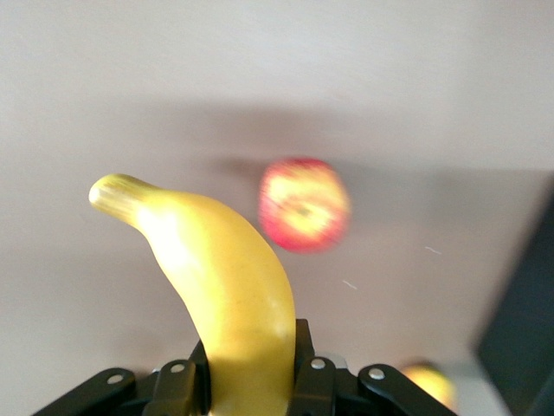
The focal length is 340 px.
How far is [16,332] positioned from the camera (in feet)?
1.189

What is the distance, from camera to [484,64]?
10.49 inches

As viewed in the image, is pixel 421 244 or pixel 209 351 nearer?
pixel 209 351

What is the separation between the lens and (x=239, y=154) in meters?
0.292

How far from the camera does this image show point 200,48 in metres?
0.260

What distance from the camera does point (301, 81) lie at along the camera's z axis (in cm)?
27.0

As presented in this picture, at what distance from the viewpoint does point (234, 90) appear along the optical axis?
0.893ft

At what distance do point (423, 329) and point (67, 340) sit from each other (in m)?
0.393

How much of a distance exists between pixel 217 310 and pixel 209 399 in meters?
0.039

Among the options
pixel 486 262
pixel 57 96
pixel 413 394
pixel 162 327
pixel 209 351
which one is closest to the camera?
pixel 413 394

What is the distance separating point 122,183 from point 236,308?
0.226 ft

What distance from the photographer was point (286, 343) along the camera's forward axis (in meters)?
0.120

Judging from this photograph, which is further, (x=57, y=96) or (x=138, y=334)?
(x=138, y=334)

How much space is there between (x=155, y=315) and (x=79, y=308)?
0.263 ft

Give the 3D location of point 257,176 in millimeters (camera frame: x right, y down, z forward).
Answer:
(-20, -31, 299)

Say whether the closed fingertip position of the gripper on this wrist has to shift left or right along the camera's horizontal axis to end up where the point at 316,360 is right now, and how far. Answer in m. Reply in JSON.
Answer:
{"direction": "right", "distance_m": 0.023}

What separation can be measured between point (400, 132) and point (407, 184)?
0.048 metres

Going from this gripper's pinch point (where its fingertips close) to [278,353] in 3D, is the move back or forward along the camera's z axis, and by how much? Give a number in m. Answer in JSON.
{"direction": "back", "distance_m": 0.048}

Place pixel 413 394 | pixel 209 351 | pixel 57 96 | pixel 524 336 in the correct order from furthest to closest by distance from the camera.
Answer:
pixel 524 336 → pixel 57 96 → pixel 209 351 → pixel 413 394

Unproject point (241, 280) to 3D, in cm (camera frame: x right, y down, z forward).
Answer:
(-1.3, 2.4, 11.7)

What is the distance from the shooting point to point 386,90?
27.3cm

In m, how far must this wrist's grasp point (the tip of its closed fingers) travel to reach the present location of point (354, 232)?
0.182

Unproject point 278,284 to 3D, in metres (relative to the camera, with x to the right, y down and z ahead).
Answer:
(-0.001, 0.027, 0.126)

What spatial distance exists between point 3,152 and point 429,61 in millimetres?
368

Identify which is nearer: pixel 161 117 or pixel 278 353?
pixel 278 353

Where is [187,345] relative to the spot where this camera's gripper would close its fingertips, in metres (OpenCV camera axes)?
(-0.092, 0.086, 0.207)

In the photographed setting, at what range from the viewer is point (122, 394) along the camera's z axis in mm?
103
